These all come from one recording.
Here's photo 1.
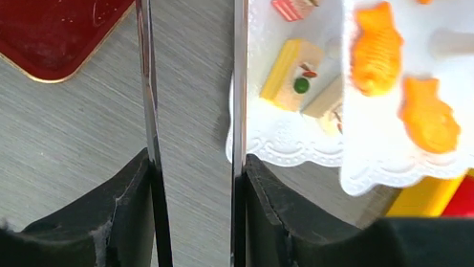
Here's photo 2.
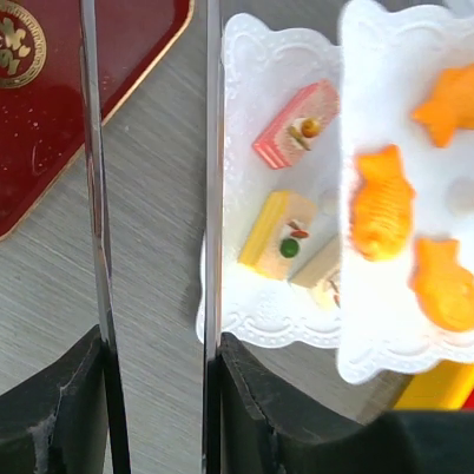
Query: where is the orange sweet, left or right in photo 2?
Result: right
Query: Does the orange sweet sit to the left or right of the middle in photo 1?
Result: right
